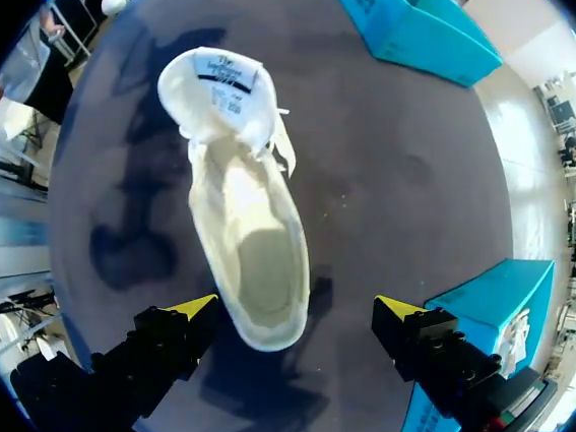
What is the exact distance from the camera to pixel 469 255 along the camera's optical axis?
0.879ft

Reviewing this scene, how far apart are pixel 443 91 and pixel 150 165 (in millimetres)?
533

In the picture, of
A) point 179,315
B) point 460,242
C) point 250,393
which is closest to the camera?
point 179,315

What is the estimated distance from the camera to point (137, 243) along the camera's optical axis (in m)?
0.226

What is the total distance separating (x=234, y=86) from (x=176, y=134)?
0.183 m

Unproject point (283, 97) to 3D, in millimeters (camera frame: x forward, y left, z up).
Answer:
(260, 7, 162)

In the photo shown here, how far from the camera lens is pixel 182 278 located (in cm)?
22.8

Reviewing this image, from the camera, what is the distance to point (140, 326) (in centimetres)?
6.2

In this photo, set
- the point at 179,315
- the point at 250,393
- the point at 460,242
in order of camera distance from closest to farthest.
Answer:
the point at 179,315
the point at 250,393
the point at 460,242

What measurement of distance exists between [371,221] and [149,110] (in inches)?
13.88

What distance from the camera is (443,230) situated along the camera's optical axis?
0.265m

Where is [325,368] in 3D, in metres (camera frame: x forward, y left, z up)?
(0.232, -0.048, -0.205)

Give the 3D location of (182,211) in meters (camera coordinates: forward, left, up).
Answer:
(0.235, 0.127, 0.005)

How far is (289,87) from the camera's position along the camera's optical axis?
0.262 metres

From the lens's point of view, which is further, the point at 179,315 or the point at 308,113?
the point at 308,113

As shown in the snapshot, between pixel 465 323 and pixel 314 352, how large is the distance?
19.7 cm

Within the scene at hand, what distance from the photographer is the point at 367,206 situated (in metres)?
0.256

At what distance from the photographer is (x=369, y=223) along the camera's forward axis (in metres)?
0.254

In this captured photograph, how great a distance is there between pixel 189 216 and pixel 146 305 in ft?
0.448

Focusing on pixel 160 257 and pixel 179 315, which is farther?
pixel 160 257

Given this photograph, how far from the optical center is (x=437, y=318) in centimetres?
6.3

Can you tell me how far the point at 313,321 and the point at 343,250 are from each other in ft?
0.313

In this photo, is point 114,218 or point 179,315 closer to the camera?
point 179,315
